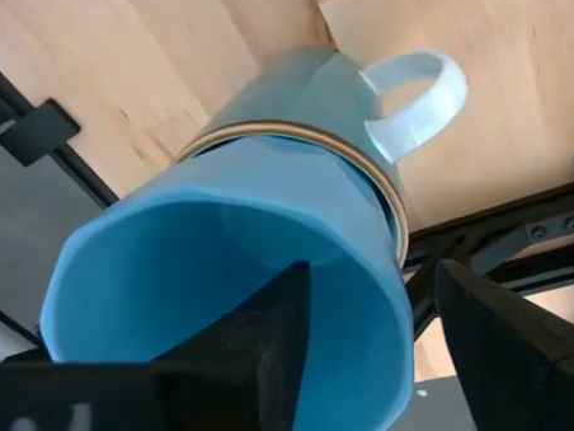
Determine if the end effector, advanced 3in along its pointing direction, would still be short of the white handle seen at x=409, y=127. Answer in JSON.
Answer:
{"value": false}
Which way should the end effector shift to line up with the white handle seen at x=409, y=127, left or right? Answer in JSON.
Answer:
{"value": "right"}
